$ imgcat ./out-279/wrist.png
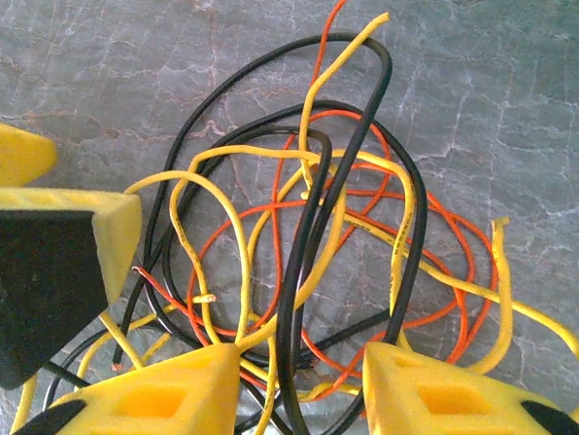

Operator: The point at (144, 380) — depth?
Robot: around 7.2cm
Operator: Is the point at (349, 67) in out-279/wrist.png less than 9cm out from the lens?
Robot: no
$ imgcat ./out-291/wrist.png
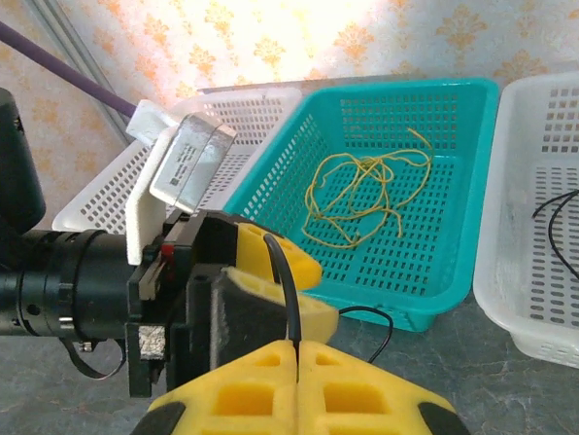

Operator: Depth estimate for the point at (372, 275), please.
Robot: around 43.1cm
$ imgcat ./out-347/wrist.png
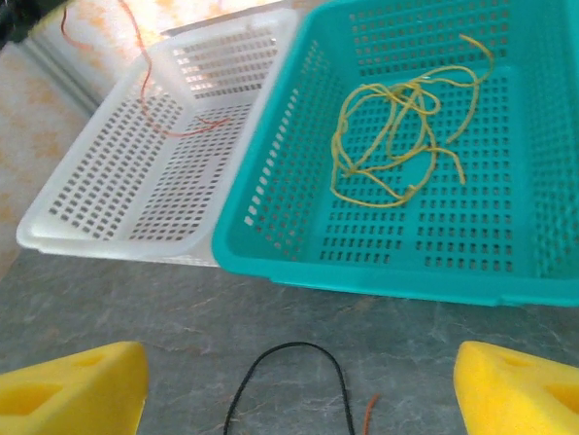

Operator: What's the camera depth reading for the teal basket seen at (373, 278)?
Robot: around 22.8cm
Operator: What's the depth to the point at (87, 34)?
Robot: around 62.7cm
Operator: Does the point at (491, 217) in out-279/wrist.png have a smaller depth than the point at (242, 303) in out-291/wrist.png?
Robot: yes
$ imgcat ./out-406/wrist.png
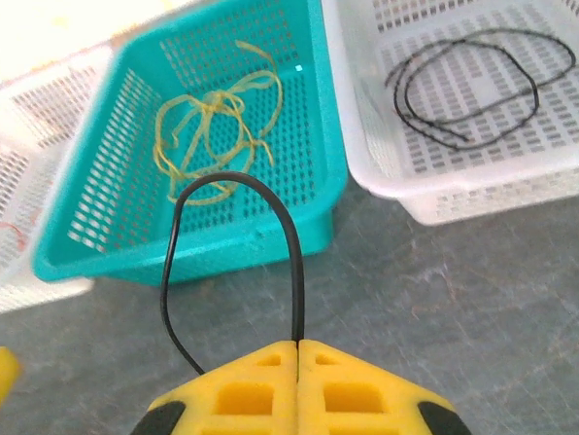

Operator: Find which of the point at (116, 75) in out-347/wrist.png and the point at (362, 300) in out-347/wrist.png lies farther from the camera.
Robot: the point at (116, 75) in out-347/wrist.png
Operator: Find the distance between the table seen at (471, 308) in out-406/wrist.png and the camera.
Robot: around 27.1cm
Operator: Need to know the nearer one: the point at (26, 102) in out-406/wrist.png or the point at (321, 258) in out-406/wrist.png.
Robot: the point at (321, 258) in out-406/wrist.png
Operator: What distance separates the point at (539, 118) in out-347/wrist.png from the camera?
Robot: around 32.3cm
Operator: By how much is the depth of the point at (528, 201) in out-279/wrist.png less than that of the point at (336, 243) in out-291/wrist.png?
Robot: 35.7cm
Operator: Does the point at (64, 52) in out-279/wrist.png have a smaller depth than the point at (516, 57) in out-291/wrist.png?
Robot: yes
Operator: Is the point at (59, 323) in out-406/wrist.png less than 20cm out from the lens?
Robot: no
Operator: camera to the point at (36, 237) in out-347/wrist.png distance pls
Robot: around 39.5cm
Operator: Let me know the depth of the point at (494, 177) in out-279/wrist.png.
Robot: around 13.2cm
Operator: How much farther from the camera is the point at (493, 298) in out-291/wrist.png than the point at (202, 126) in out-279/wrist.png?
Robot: 8.3cm
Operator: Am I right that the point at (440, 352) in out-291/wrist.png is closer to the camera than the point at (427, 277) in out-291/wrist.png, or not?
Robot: yes
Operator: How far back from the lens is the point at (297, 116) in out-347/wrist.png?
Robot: around 39.5cm
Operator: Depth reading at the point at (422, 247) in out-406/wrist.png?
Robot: around 30.9cm
